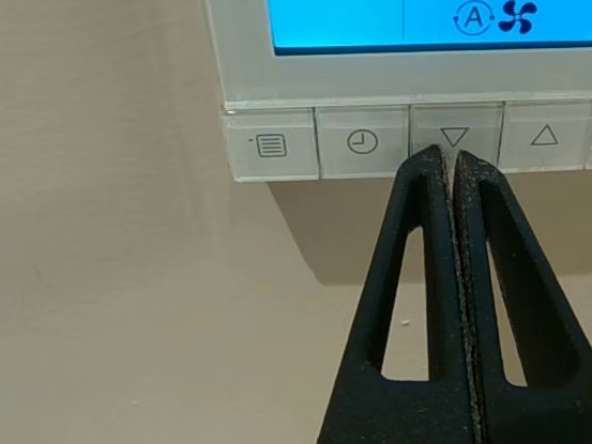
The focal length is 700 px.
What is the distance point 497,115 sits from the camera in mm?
117

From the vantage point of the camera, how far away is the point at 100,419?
0.21m

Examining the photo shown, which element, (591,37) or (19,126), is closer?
(591,37)

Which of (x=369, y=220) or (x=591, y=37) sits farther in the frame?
(x=369, y=220)

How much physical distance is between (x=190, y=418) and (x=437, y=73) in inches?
5.32

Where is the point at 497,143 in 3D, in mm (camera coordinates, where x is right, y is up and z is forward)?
(36, 14, 120)

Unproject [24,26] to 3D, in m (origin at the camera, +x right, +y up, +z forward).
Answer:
(-0.049, 0.036, 0.133)

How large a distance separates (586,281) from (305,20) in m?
0.10

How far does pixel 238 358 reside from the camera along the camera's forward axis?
19.0 cm

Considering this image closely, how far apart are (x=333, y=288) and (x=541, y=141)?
69 mm

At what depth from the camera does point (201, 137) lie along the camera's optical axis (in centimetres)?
14.5

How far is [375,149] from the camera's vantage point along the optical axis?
4.84 inches

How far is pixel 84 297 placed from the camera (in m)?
0.18

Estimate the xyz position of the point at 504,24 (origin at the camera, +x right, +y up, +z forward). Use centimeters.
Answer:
(3.3, 3.2, 10.7)

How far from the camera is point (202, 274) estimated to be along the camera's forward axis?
0.560ft

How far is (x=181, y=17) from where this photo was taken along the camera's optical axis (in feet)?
0.42

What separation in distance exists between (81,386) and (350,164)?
0.378 feet

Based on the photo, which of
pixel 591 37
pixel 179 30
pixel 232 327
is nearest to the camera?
pixel 591 37

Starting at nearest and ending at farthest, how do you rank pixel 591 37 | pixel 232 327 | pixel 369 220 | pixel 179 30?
pixel 591 37 < pixel 179 30 < pixel 369 220 < pixel 232 327

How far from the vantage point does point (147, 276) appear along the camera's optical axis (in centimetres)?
17.2

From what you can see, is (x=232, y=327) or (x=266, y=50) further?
(x=232, y=327)

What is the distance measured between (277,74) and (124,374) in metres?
0.11
